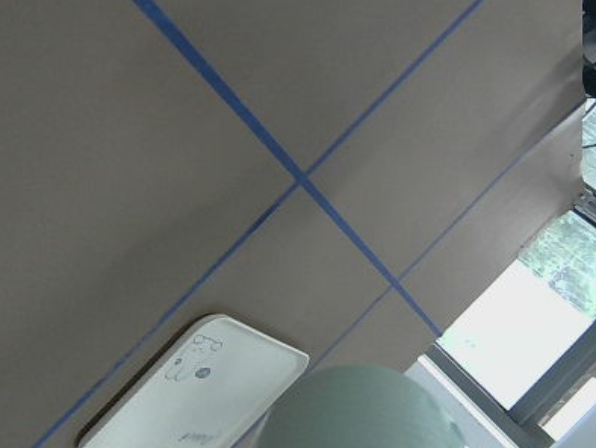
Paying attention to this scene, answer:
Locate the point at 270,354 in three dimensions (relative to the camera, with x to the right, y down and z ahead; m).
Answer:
(-0.036, 0.168, 0.909)

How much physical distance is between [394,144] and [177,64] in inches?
13.12

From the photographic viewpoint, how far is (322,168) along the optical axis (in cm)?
70.5

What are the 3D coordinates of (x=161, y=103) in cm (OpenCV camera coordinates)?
(-9.9, -8.8, 50.9)

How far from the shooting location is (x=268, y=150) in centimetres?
62.9

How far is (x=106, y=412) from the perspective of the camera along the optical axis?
2.427 ft

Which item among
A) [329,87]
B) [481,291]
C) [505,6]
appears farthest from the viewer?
[481,291]

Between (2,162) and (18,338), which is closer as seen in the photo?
(2,162)

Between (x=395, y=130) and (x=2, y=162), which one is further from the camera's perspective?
(x=395, y=130)

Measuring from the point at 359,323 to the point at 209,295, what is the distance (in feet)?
1.231

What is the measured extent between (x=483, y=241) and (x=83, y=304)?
2.486 ft

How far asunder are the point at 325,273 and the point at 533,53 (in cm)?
36.6

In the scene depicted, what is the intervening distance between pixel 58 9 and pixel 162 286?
1.022 ft

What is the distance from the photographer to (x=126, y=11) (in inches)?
17.27

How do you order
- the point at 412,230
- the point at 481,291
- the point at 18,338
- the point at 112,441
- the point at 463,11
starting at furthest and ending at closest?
1. the point at 481,291
2. the point at 412,230
3. the point at 112,441
4. the point at 463,11
5. the point at 18,338

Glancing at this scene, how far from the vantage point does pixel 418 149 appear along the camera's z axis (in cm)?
81.1

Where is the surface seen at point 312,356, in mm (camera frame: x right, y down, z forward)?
(21, 189, 1010)

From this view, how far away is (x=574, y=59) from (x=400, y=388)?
2.794ft

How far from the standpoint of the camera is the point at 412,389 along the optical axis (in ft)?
0.660

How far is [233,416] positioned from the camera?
96.1 centimetres

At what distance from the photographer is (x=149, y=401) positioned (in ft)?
2.556

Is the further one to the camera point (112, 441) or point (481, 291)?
point (481, 291)

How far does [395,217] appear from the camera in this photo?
2.919 feet
